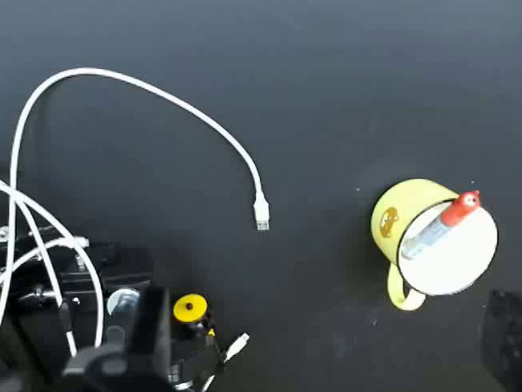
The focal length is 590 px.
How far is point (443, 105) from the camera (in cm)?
57.4
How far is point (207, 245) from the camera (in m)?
0.601
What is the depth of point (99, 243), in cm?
58.6
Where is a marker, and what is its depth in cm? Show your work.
Position in the image: (464, 204)
Edge pixels: (402, 255), (479, 193)
Size in pixels = √((479 - 402)² + (255 - 193)²) = 99 px
Physical size ≈ 8.4 cm
Distance from the camera = focal length × physical size / size in pixels = 590 × 8.4 / 99 = 50.1 cm
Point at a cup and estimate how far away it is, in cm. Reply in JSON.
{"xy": [447, 267], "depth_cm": 54.2}
